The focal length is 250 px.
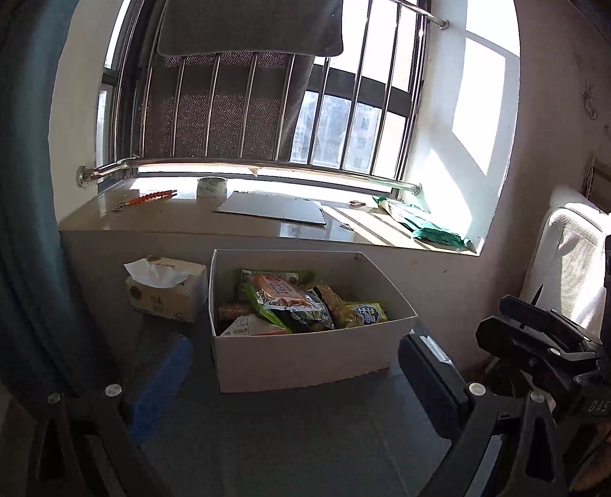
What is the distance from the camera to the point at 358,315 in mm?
374

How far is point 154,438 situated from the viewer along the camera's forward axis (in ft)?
0.656

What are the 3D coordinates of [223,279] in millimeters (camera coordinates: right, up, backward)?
(-149, -56, -440)

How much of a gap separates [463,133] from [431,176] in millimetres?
241

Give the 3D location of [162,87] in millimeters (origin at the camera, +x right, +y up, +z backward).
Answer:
(-495, 582, -647)

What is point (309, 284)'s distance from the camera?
0.479 metres

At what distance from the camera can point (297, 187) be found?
38.68 inches

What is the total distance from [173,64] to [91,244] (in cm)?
67.2

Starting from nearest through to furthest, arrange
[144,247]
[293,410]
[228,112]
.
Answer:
[293,410]
[144,247]
[228,112]

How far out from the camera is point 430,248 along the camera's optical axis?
0.624 metres

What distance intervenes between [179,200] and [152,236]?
0.733ft

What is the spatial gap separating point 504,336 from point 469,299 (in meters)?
0.826

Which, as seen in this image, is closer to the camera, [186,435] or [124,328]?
[186,435]

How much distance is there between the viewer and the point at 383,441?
0.256 metres

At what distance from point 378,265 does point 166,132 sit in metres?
0.830

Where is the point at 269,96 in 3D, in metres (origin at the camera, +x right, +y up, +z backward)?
(-0.120, 0.533, -0.756)

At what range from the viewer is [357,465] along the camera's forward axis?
22.1cm

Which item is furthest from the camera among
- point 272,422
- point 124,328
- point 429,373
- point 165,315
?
point 124,328

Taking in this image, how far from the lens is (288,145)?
0.873 metres

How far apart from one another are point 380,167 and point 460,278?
56.9 centimetres

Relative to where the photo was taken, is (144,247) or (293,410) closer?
(293,410)

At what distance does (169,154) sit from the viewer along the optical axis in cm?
77.5

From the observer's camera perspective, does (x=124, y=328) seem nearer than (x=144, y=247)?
No
